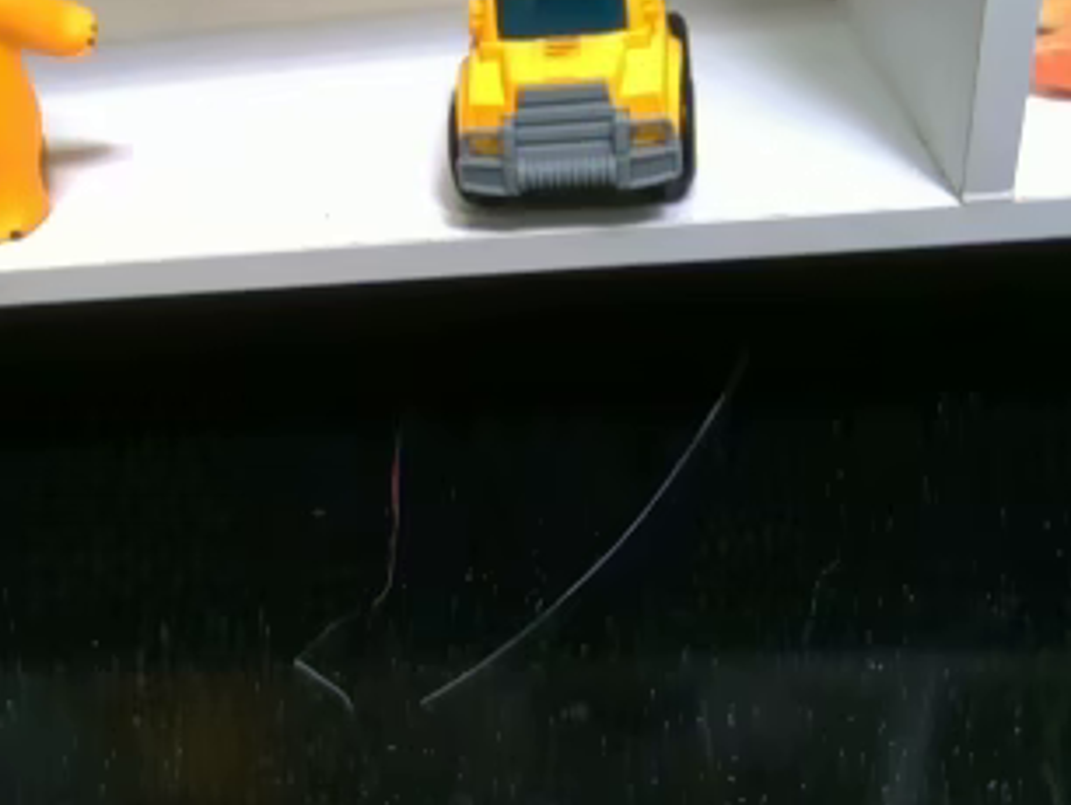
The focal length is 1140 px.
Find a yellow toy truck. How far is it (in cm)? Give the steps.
Location: (575, 92)
Opposite edges: (473, 42), (686, 34)
Size in the image = √((686 - 473)² + (42 - 34)²) = 213 px
Real size ≈ 5.4 cm
Depth = focal length · real size / size in the image = 1140 · 5.4 / 213 = 28.9 cm
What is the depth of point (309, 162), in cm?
34.9
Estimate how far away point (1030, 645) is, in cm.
28.1
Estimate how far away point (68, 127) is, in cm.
40.3
